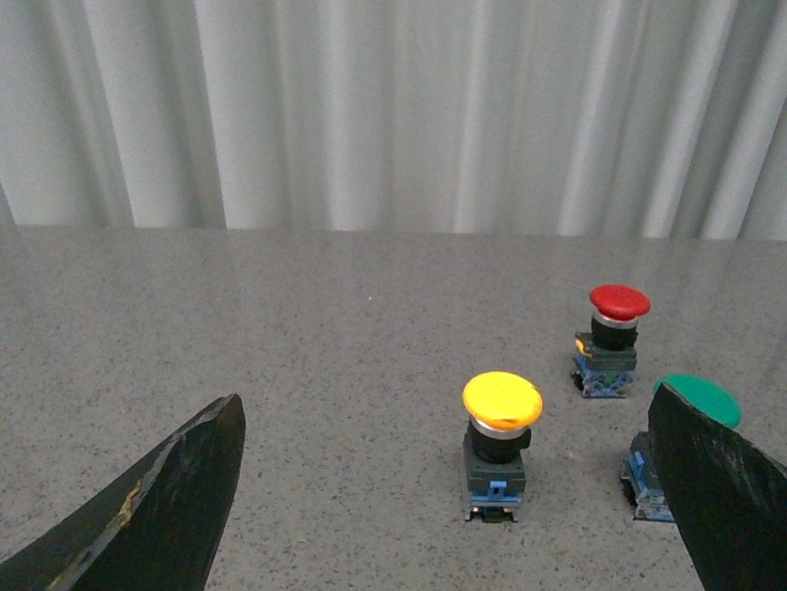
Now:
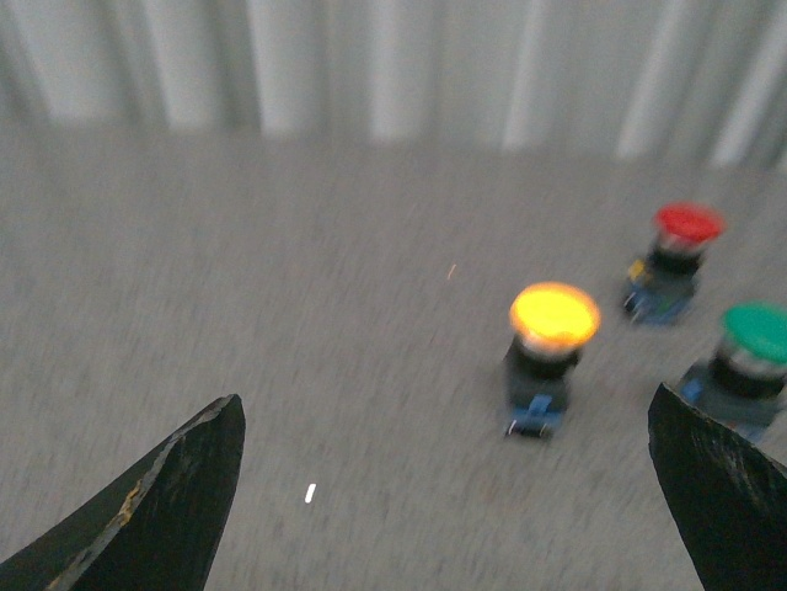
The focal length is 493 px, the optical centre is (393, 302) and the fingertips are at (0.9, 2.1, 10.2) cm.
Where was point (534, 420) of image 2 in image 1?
[493, 505]
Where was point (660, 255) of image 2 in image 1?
[598, 333]
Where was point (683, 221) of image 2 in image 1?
[615, 300]
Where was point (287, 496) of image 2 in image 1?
out of view
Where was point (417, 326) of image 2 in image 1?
[379, 416]
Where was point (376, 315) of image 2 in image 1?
[339, 407]
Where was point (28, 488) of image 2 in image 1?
out of view
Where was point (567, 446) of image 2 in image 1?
[528, 528]
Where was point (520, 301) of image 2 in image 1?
[469, 390]
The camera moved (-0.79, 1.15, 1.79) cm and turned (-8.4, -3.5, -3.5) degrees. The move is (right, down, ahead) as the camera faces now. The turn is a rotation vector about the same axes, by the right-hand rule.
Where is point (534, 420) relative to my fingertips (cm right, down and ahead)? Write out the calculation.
Same point in image 1: (493, 505)
Lens distortion: small
Without the rotation = (493, 505) rotated by (8.4, 3.5, 3.5) degrees = (509, 433)
Parallax in x = 509 - 534 = -25 px
Pixels from centre = 509 - 393 = 116 px
Depth = (focal length * move right - pixels from centre * move ahead) / parallax = (493 * (-0.79) - 116 * 1.79) / (-25) = (-389.47 - 207.64) / (-25) = -597.11 / (-25) = 23.9 cm
Right of the camera = (x - centre x) * depth / focal length = (534 - 393) * 23.9 / 493 = 6.8 cm
Down from the camera = (y - centre y) * depth / focal length = (420 - 302) * 23.9 / 493 = 5.7 cm
Offset = (right, down, depth) - fingertips = (6.8, 5.7, 23.9) - (0.9, 2.1, 10.2) = (5.9, 3.6, 13.7) cm
Between the fingers? no
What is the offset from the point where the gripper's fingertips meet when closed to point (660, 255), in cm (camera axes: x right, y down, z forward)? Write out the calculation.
Same point in image 1: (598, 333)
Lens distortion: small
Without the rotation = (598, 333) rotated by (8.4, 3.5, 3.5) degrees = (634, 274)
Parallax in x = 634 - 660 = -26 px
Pixels from centre = 634 - 393 = 241 px
Depth = (focal length * move right - pixels from centre * move ahead) / parallax = (493 * (-0.79) - 241 * 1.79) / (-26) = (-389.47 - 431.39) / (-26) = -820.86 / (-26) = 31.6 cm
Right of the camera ~ 17.4 cm
Down from the camera ~ -3.1 cm
Offset = (right, down, depth) - fingertips = (17.4, -3.1, 31.6) - (0.9, 2.1, 10.2) = (16.5, -5.2, 21.4) cm
Between the fingers? no
